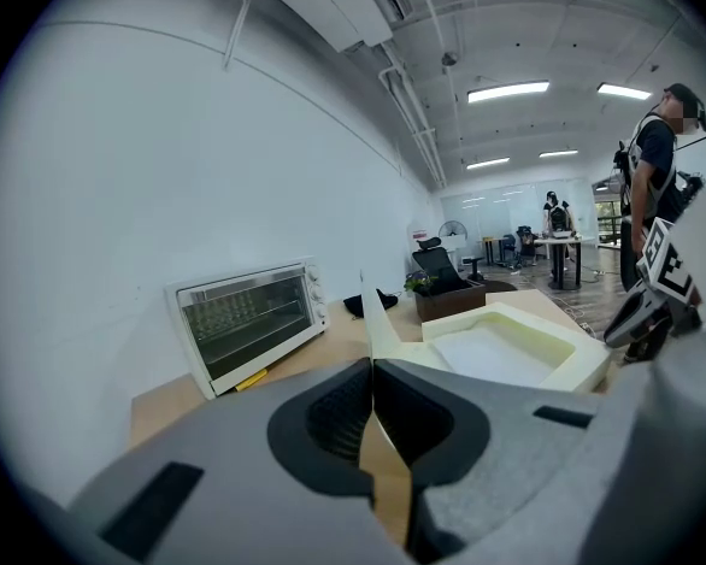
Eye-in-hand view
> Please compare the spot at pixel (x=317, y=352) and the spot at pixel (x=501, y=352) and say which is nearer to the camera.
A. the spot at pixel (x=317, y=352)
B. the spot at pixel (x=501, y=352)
B. the spot at pixel (x=501, y=352)
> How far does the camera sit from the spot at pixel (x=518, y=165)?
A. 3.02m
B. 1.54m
A. 3.02m
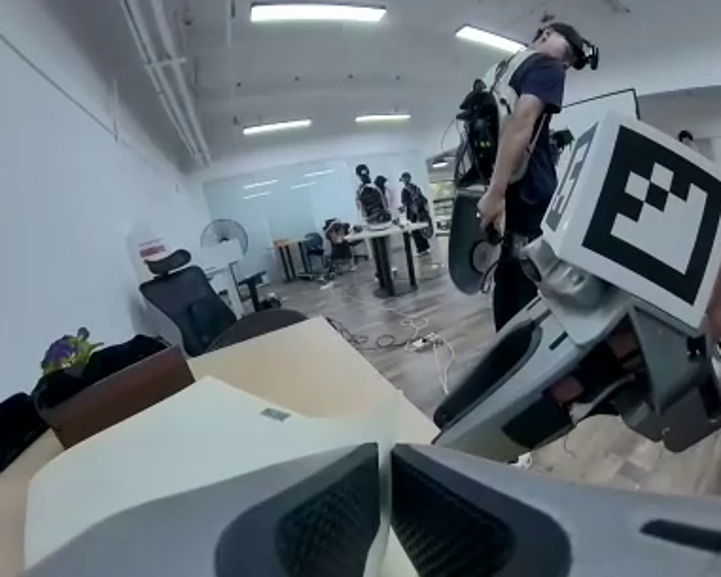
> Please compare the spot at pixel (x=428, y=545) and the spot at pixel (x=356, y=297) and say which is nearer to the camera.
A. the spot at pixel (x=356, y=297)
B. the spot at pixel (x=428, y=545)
B. the spot at pixel (x=428, y=545)
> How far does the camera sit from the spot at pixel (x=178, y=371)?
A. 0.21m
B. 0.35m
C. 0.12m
B. 0.35m
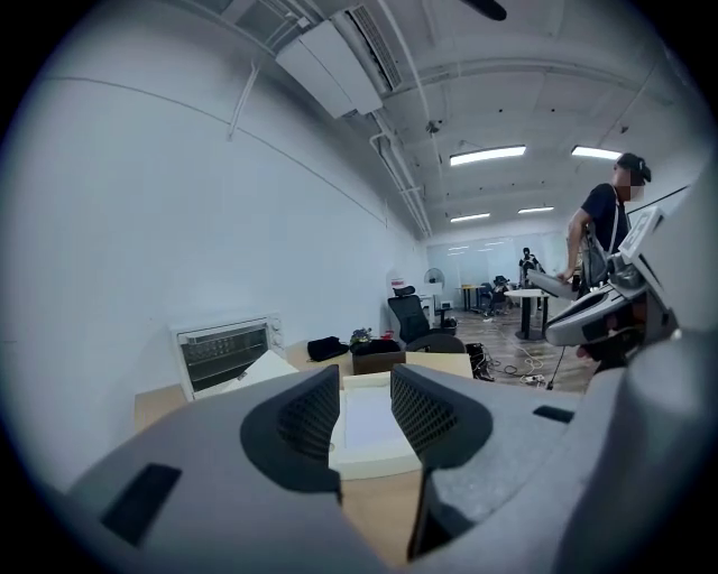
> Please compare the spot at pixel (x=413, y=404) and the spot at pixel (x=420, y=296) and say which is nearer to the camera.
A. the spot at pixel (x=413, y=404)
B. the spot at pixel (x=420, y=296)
A. the spot at pixel (x=413, y=404)
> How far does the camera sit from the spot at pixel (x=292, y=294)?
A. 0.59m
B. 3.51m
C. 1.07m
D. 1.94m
C. 1.07m
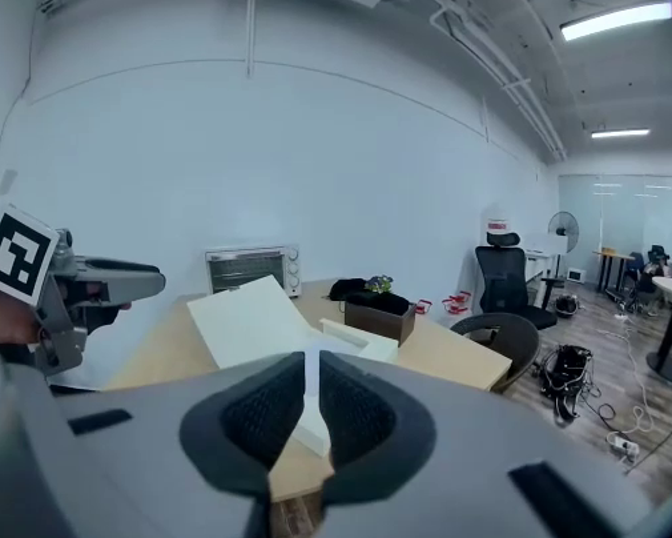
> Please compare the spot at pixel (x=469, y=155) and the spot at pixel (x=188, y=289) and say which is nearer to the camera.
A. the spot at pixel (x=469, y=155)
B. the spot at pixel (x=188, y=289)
B. the spot at pixel (x=188, y=289)
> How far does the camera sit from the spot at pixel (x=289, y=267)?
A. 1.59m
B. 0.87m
B. 0.87m
